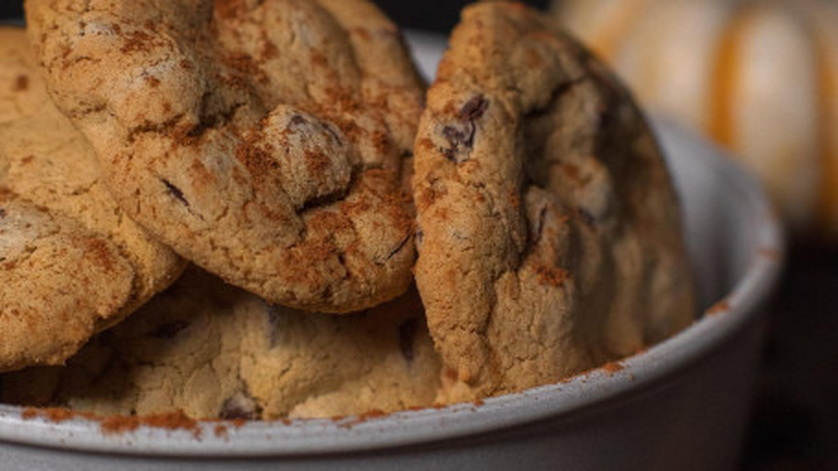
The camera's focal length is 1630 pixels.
### Does the chocolate chip seen at column 465, row 129 sit beyond the 100 millimetres mark from the camera?
[1] No [2] Yes
[2]

### What is the depth value of the spot at pixel column 220, row 387?
[1] 1221 millimetres [2] 753 millimetres [3] 464 millimetres [4] 286 millimetres
[4]

### From where this photo was taken, how far away is the spot at pixel column 260, row 348?
[1] 287 millimetres [2] 533 millimetres [3] 990 millimetres [4] 155 millimetres
[1]

### How far away does the spot at pixel column 474, row 256 sit from the point where this was shot?
[1] 274 millimetres [2] 564 millimetres [3] 1163 millimetres [4] 133 millimetres
[1]

### What distance separates the spot at pixel column 450, row 98 from the camera?
[1] 285 millimetres [2] 155 millimetres [3] 85 millimetres [4] 522 millimetres
[1]

### How far would I have to move to get from the spot at pixel column 450, row 98 to the chocolate chip seen at column 465, row 129 in a straight line?
6 millimetres

